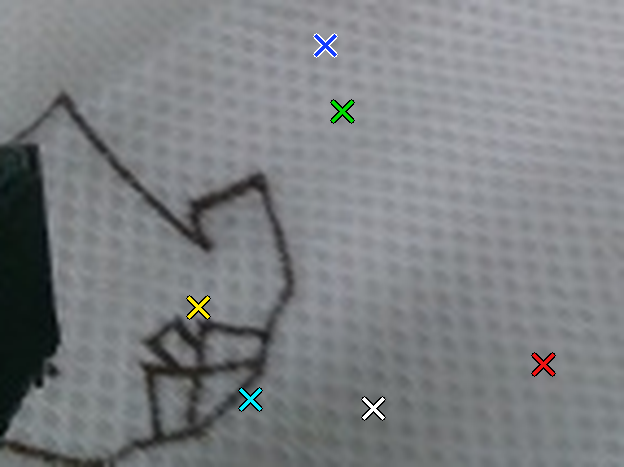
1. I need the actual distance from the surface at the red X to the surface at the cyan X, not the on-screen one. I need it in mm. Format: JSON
{"result_mm": 50}
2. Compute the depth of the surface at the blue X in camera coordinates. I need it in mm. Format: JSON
{"result_mm": 186}
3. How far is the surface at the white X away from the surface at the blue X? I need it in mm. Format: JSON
{"result_mm": 71}
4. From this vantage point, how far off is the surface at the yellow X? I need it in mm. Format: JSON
{"result_mm": 167}
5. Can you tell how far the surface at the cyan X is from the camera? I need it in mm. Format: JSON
{"result_mm": 162}
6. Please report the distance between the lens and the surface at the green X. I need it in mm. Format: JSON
{"result_mm": 181}
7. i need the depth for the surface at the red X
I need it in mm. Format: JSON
{"result_mm": 163}
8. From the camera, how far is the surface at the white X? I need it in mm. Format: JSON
{"result_mm": 161}
